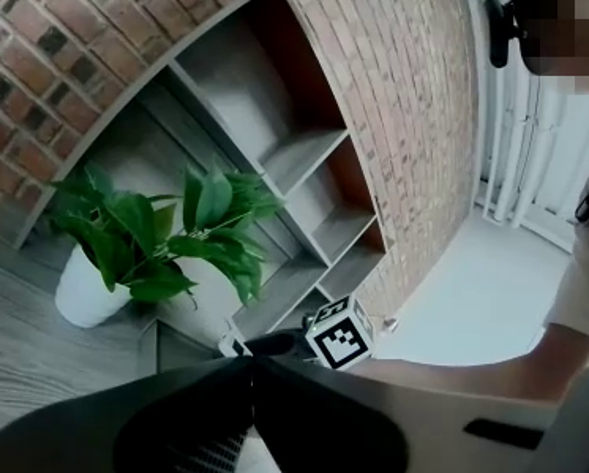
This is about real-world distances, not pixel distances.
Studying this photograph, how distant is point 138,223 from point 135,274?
9.3cm

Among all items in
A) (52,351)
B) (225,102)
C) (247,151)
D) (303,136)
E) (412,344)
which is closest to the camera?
(52,351)

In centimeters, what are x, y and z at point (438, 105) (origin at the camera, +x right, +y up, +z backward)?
(66.5, 58.4, -96.1)

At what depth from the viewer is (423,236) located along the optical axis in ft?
5.029

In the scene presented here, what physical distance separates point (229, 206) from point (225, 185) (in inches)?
1.58

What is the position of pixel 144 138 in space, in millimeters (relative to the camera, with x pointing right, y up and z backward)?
(-268, 184, -366)

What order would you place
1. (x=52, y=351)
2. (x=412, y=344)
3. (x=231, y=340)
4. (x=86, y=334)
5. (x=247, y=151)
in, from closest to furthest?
(x=52, y=351), (x=86, y=334), (x=231, y=340), (x=247, y=151), (x=412, y=344)

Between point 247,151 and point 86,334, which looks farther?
point 247,151

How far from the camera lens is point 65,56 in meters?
0.226

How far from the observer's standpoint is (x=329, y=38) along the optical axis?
0.513 m

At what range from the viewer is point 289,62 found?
41.7cm

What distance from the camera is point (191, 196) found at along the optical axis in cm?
22.0

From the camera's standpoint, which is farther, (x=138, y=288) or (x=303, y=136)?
(x=303, y=136)

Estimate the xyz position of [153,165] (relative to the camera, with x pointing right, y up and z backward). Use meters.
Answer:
(-0.268, 0.142, -0.403)

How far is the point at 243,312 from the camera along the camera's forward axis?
73.1 centimetres

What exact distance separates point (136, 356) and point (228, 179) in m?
0.280

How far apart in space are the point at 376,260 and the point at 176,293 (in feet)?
2.625

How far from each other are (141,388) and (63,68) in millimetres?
493

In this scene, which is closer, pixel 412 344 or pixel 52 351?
pixel 52 351

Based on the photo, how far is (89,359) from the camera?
0.197 m

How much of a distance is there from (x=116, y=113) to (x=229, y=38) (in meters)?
0.291

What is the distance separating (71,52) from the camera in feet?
0.754

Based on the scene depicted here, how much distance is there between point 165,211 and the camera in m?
0.275
